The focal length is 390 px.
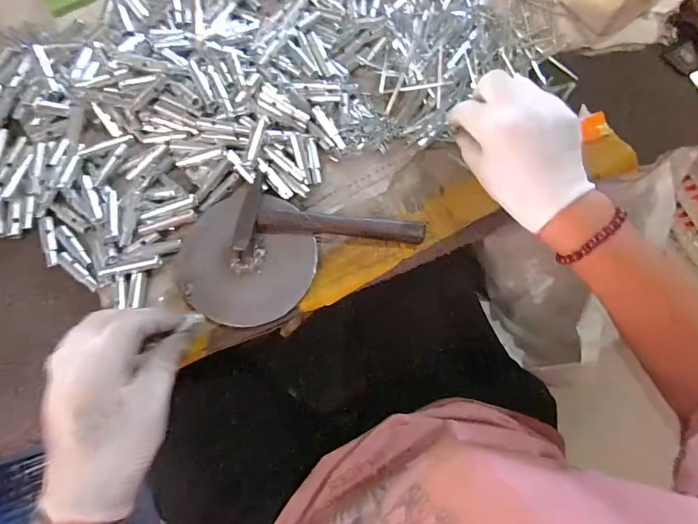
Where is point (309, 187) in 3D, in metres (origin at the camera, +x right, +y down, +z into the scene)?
(-0.039, -0.077, 0.390)

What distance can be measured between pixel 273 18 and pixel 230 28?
48 millimetres

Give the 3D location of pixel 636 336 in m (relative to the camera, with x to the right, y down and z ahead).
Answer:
(0.243, 0.062, 0.318)

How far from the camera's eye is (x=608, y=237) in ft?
0.934

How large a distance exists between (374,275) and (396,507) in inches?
7.29

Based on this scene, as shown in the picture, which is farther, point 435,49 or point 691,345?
point 435,49

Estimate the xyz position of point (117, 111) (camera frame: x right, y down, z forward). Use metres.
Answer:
(-0.235, -0.154, 0.395)

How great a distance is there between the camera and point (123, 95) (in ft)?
1.281

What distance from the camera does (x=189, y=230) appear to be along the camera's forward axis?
1.244 ft

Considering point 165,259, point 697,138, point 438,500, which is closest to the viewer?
point 438,500

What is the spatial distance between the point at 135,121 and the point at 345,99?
21.4 centimetres

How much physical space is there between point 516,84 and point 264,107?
24.3 centimetres

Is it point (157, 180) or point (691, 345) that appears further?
point (157, 180)

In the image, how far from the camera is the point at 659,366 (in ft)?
1.036

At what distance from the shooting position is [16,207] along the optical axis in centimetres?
39.2

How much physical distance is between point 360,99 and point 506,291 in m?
0.488

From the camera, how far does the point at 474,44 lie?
0.393 m

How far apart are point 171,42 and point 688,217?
92.2 centimetres

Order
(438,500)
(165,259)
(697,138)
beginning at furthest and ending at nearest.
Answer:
(697,138) > (165,259) > (438,500)

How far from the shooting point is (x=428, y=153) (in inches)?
15.54

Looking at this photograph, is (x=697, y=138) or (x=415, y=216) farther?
(x=697, y=138)

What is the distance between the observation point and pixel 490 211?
0.370 metres

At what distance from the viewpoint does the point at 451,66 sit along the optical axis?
0.390 meters
